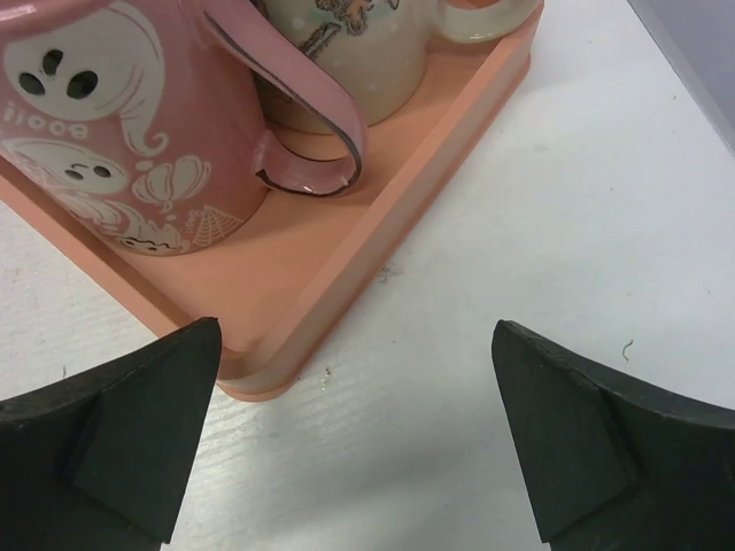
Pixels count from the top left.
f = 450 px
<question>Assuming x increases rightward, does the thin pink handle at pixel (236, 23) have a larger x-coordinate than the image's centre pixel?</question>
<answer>No.</answer>
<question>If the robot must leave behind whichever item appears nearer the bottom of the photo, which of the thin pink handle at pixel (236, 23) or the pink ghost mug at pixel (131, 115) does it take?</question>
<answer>The thin pink handle.</answer>
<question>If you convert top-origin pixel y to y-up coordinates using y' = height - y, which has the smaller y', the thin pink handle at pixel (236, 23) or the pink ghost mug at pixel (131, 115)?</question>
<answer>The pink ghost mug.</answer>
